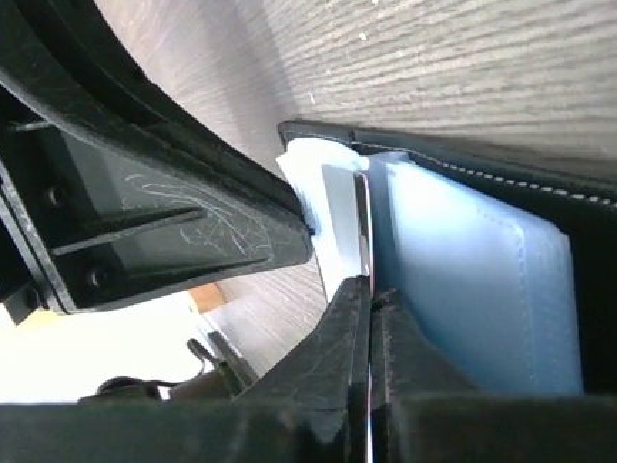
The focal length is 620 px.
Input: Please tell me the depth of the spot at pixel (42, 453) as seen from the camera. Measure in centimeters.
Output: 3.5
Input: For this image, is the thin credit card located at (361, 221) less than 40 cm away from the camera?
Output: yep
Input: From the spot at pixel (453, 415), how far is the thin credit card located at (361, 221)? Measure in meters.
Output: 0.124
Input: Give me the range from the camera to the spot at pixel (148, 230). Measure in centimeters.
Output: 19.6
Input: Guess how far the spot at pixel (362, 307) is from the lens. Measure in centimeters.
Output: 12.2
